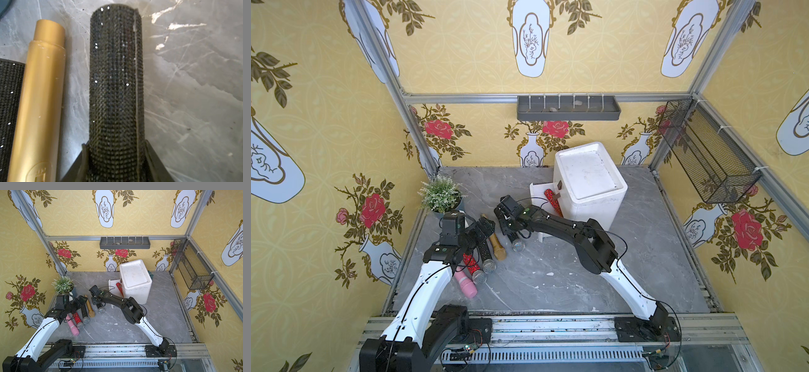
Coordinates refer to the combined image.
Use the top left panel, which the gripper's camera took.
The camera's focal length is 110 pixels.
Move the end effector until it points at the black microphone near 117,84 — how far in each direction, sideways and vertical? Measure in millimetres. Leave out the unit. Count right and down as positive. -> [+1, -53]
